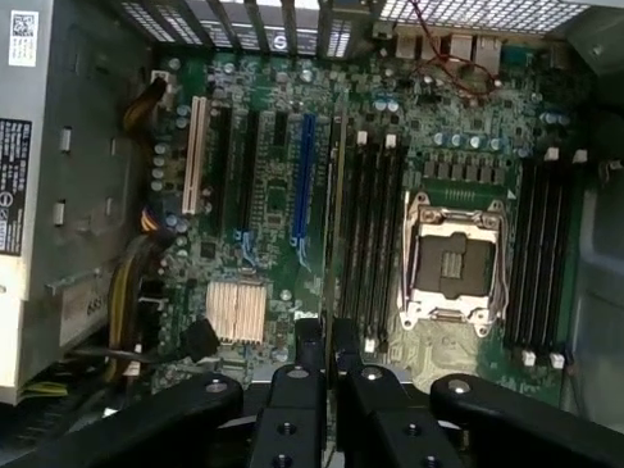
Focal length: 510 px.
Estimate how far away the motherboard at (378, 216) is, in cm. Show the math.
Actual span: about 31.3 cm
Edge pixels: (148, 207), (577, 225)
Span in the image = sqrt((577 - 148)^2 + (225 - 207)^2) = 429 px
Distance = focal length * actual span / span in the image = 510 * 31.3 / 429 = 37.2 cm
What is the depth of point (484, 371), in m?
0.372
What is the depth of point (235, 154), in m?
0.377
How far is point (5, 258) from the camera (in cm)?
23.5
